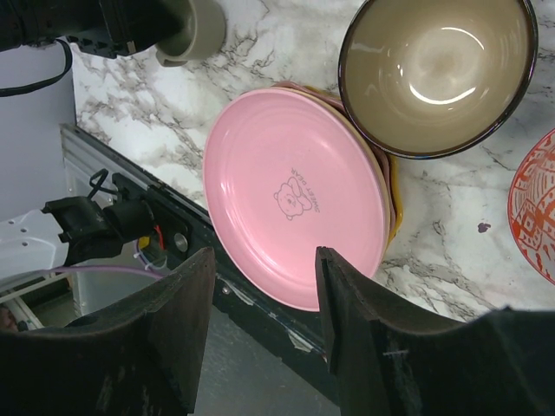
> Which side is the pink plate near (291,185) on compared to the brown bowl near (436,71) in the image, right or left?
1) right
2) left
2) left
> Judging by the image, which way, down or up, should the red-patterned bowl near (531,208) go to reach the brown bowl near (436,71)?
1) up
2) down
1) up
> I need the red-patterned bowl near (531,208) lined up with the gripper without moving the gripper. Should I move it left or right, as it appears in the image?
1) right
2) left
2) left
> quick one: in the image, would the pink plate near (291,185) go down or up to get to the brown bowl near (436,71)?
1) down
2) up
2) up
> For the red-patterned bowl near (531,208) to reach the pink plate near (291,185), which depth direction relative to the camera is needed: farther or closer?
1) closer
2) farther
2) farther
